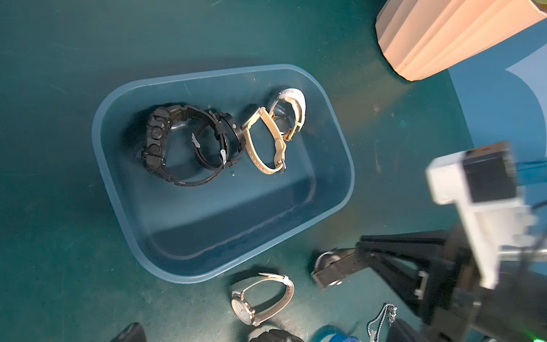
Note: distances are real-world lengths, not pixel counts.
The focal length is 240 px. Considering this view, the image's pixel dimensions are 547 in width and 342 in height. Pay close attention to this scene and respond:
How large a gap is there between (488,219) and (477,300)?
0.06 meters

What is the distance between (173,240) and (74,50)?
199 millimetres

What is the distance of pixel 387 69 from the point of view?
47.1 cm

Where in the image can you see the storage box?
(224, 216)

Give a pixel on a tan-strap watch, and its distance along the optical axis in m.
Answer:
(266, 142), 0.309 m

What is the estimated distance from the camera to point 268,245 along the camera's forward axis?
23.0 centimetres

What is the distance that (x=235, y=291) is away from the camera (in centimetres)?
24.7

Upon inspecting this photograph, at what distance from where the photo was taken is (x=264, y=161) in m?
0.30

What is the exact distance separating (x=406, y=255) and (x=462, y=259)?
0.131 feet

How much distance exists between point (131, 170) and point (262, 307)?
0.632 feet

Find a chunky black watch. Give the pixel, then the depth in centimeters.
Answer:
(157, 142), 20.6 centimeters

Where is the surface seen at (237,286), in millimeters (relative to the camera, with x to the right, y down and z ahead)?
(-39, 116, 253)

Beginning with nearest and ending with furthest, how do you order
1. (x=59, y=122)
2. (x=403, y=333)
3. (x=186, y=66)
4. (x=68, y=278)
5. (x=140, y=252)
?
1. (x=403, y=333)
2. (x=140, y=252)
3. (x=68, y=278)
4. (x=59, y=122)
5. (x=186, y=66)

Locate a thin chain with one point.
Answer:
(380,322)

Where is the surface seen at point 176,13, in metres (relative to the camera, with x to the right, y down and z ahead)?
(-0.117, -0.176, 0.294)

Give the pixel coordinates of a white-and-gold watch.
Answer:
(290, 111)

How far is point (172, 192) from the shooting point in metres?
0.24

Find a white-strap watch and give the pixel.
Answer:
[260, 300]

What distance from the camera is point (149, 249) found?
0.22m

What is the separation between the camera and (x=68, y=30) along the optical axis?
237 millimetres

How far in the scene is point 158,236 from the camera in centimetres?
22.9

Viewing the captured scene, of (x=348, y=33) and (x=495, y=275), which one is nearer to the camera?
(x=495, y=275)

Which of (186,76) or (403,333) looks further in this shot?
(186,76)
